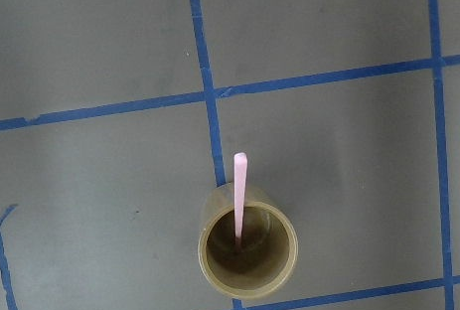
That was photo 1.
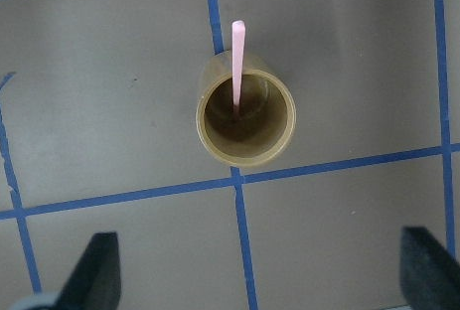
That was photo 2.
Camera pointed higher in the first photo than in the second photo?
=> Yes
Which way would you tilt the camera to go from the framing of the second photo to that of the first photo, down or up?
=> Up
